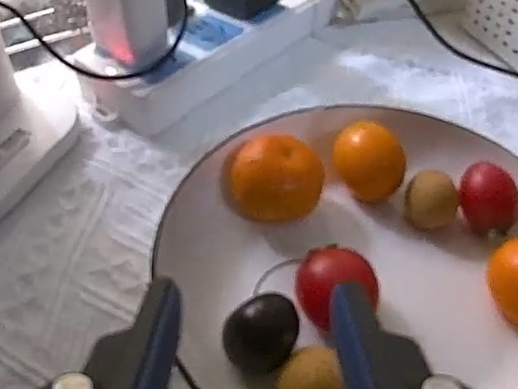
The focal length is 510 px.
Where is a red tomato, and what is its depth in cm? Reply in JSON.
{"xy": [326, 267], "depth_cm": 16.8}
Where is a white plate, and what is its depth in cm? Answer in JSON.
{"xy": [216, 252], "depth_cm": 19.7}
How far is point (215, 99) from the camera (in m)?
0.290
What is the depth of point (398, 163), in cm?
21.7
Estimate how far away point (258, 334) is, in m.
0.153
